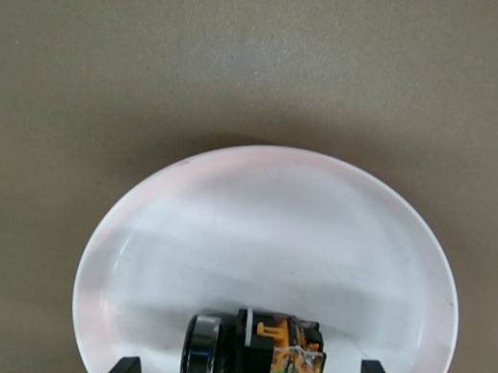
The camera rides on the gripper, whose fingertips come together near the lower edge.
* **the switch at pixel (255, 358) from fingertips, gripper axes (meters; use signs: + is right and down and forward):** 0.000, -0.001, 0.008
